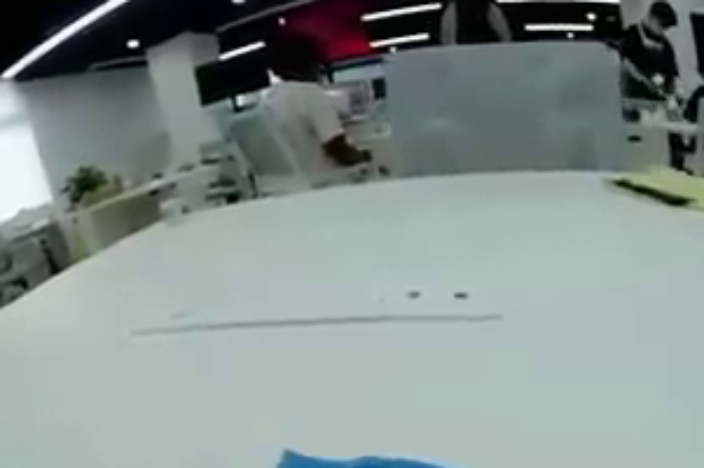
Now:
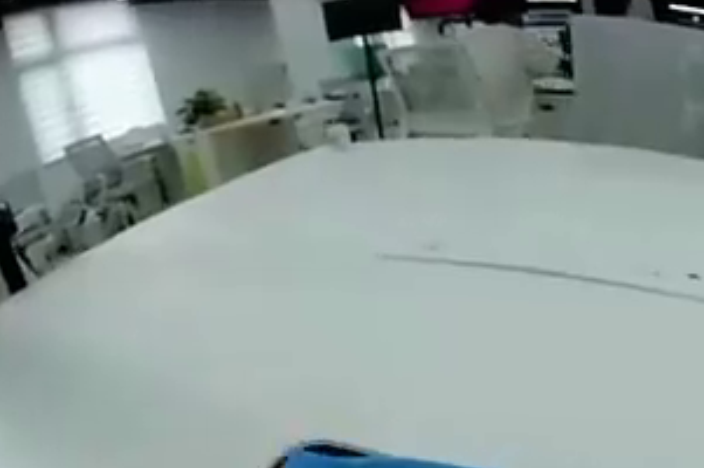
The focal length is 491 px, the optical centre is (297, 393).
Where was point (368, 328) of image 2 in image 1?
[93, 400]
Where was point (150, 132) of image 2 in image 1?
[38, 212]
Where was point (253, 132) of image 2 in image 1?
[131, 205]
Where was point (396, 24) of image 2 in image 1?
[264, 82]
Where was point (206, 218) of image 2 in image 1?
[38, 308]
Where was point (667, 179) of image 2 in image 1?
[467, 198]
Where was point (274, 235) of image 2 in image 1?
[76, 320]
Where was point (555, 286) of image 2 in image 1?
[264, 335]
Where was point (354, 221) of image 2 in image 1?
[140, 298]
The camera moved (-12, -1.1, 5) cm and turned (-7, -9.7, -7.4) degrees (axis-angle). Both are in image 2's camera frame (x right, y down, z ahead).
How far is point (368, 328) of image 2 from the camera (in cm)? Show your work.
Same point in image 1: (93, 400)
Lens distortion: too large to triangulate
Depth by eye ~ 27.6 cm
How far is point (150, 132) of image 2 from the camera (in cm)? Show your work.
Same point in image 1: (38, 212)
Lens distortion: too large to triangulate
Depth by eye ~ 402.2 cm
